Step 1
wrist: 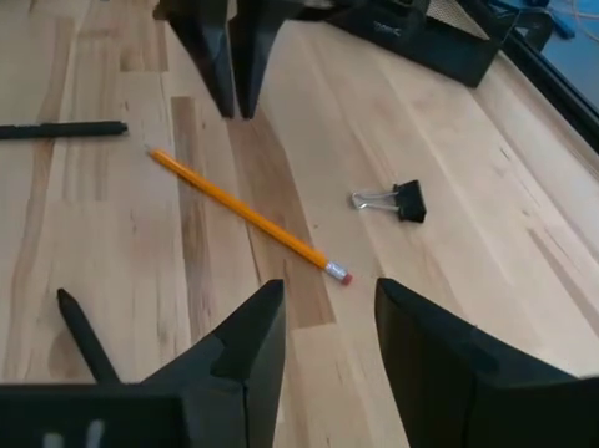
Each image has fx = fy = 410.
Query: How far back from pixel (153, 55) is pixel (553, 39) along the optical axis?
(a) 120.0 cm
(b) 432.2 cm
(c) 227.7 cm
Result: (c)
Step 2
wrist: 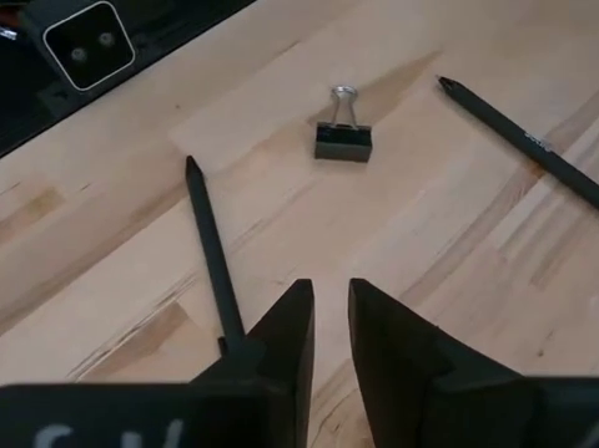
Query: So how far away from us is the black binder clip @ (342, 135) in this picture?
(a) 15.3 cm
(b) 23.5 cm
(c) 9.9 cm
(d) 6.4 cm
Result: (b)
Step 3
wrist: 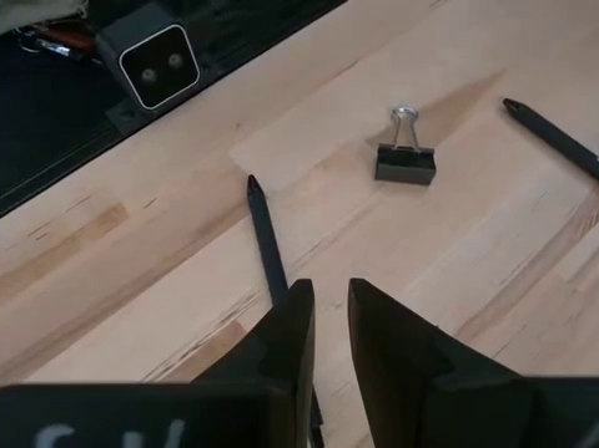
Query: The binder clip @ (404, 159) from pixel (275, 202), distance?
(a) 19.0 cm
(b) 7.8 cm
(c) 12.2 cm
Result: (b)
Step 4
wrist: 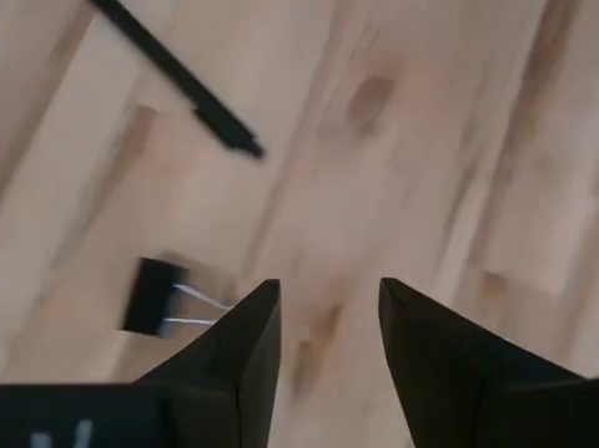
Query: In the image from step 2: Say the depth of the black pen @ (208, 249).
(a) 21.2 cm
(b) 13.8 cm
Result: (a)
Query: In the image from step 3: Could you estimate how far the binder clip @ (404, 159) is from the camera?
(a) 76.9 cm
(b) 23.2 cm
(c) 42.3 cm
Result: (b)
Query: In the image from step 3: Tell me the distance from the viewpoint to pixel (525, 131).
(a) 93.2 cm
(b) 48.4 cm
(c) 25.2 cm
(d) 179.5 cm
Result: (c)
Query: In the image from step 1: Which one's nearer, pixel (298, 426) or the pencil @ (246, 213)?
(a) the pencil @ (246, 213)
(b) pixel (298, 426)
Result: (b)
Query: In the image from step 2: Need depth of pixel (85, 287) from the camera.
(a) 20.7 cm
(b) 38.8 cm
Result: (a)
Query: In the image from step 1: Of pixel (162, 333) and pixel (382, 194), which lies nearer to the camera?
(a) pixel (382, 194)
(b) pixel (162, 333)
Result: (b)
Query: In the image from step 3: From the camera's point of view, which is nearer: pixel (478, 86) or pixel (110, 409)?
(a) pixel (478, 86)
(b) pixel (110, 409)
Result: (b)
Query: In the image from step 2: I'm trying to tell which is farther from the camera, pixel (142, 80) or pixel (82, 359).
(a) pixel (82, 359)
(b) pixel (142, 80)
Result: (b)
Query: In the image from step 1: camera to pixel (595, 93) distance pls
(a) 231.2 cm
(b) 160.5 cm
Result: (a)
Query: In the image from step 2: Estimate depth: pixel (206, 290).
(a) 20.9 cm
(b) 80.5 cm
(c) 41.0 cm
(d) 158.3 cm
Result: (a)
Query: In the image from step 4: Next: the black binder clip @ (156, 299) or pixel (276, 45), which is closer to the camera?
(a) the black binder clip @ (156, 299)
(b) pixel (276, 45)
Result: (a)
